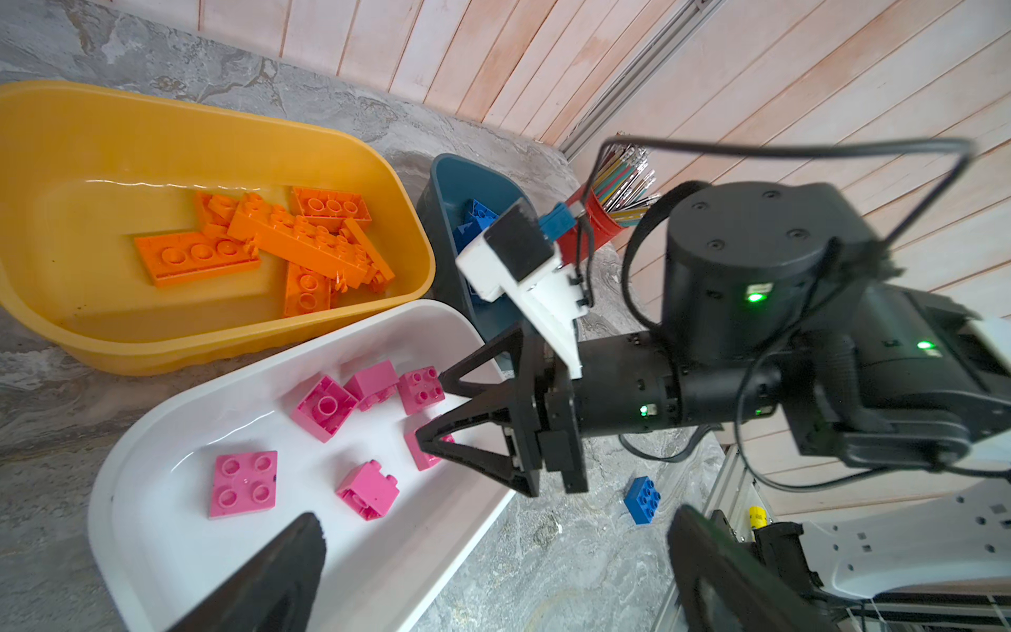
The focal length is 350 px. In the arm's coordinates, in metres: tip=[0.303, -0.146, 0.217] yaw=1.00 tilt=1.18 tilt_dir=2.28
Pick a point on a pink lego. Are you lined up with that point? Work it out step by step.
Pink lego: at (244, 488)
Where the gripper would land, going straight down: (310, 568)
Gap right in the picture: about -0.052 m
Gap up in the picture: about 0.036 m
Picture right, in the arm's axes = (cos(yaw), sin(yaw)) = (cos(1.00), sin(1.00)) = (0.540, 0.841)
Picture up, in the arm's axes = (-sin(yaw), cos(yaw)) = (-0.841, 0.540)
Move = gap right * picture right + gap up * picture up = -0.052 * (0.540, 0.841) + 0.036 * (-0.841, 0.540) = (-0.058, -0.024) m
New position = tip + move = (0.303, -0.146) + (-0.058, -0.024) = (0.245, -0.170) m
Length of the move = sqrt((-0.058)^2 + (-0.024)^2) = 0.063 m
Lined up (within 0.02 m)? 0.063 >= 0.02, so no
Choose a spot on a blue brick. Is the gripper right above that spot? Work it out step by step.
Blue brick: at (644, 496)
Where the gripper would land, going straight down: (310, 568)
Gap right in the picture: about 0.370 m
Gap up in the picture: about 0.079 m
Picture right, in the arm's axes = (cos(yaw), sin(yaw)) = (cos(1.00), sin(1.00)) = (0.540, 0.841)
Picture up, in the arm's axes = (-sin(yaw), cos(yaw)) = (-0.841, 0.540)
Move = gap right * picture right + gap up * picture up = 0.370 * (0.540, 0.841) + 0.079 * (-0.841, 0.540) = (0.133, 0.354) m
New position = tip + move = (0.303, -0.146) + (0.133, 0.354) = (0.436, 0.208) m
Length of the move = sqrt(0.133^2 + 0.354^2) = 0.378 m
Lined up (within 0.02 m)? 0.378 >= 0.02, so no
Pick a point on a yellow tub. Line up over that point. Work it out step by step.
Yellow tub: at (110, 156)
Where the gripper would land, going straight down: (310, 568)
Gap right in the picture: about -0.193 m
Gap up in the picture: about 0.211 m
Picture right, in the arm's axes = (cos(yaw), sin(yaw)) = (cos(1.00), sin(1.00)) = (0.540, 0.841)
Picture up, in the arm's axes = (-sin(yaw), cos(yaw)) = (-0.841, 0.540)
Move = gap right * picture right + gap up * picture up = -0.193 * (0.540, 0.841) + 0.211 * (-0.841, 0.540) = (-0.282, -0.048) m
New position = tip + move = (0.303, -0.146) + (-0.282, -0.048) = (0.021, -0.194) m
Length of the move = sqrt((-0.282)^2 + (-0.048)^2) = 0.286 m
Lined up to begin with (within 0.02 m)? 0.286 >= 0.02, so no
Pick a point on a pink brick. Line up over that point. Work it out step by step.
Pink brick: at (328, 404)
Where the gripper would land, going straight down: (310, 568)
Gap right in the picture: about -0.018 m (measured in the arm's xy plane; from this camera angle, the point appears right of the landing spot)
Gap up in the picture: about 0.094 m
Picture right, in the arm's axes = (cos(yaw), sin(yaw)) = (cos(1.00), sin(1.00)) = (0.540, 0.841)
Picture up, in the arm's axes = (-sin(yaw), cos(yaw)) = (-0.841, 0.540)
Move = gap right * picture right + gap up * picture up = -0.018 * (0.540, 0.841) + 0.094 * (-0.841, 0.540) = (-0.089, 0.036) m
New position = tip + move = (0.303, -0.146) + (-0.089, 0.036) = (0.214, -0.110) m
Length of the move = sqrt((-0.089)^2 + 0.036^2) = 0.096 m
Lined up to begin with (within 0.02 m)? 0.096 >= 0.02, so no
